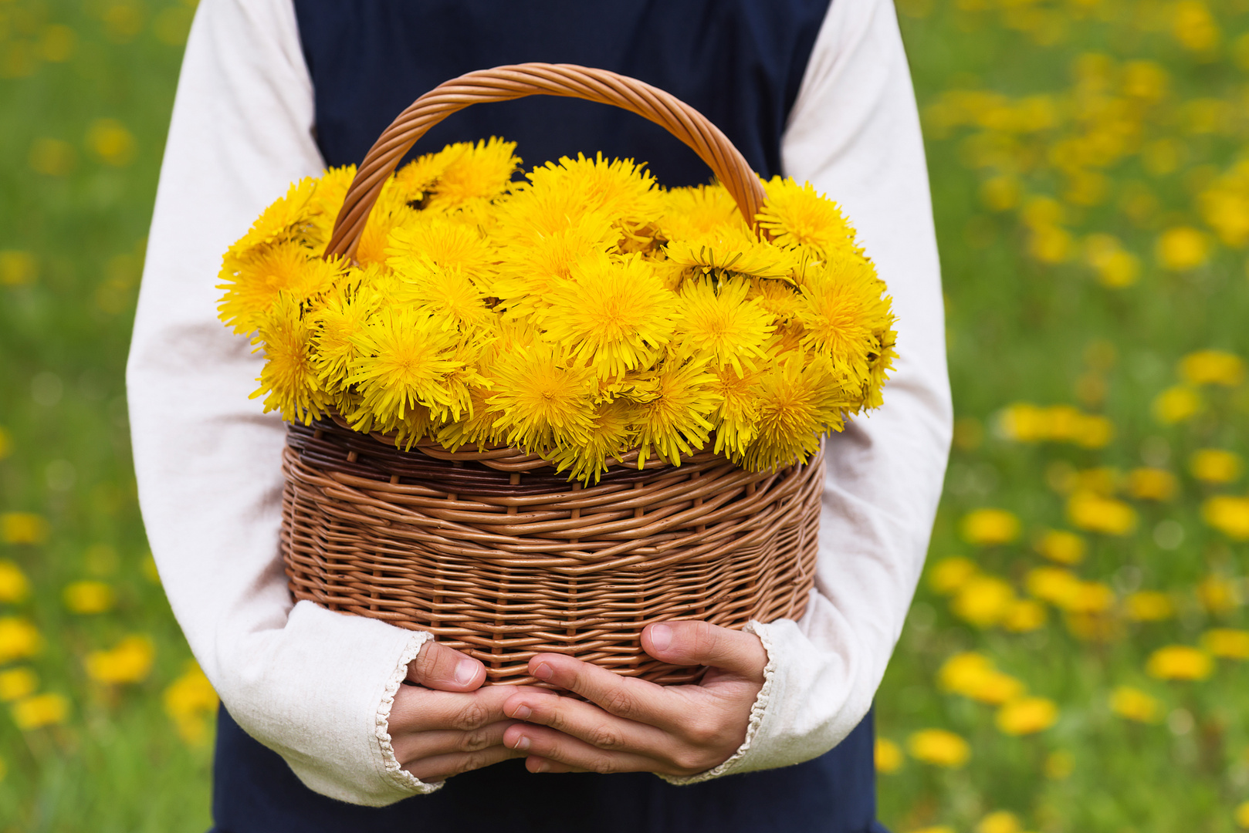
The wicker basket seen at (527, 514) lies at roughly 71.5 centimeters from the camera.
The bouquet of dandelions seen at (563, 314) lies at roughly 70.0 centimeters from the camera.
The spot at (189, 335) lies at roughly 83.2 centimeters from the camera.
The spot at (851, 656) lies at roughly 79.8 centimeters from the camera.
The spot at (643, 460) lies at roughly 69.9 centimeters from the camera.
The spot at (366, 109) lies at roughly 87.5 centimeters from the camera.
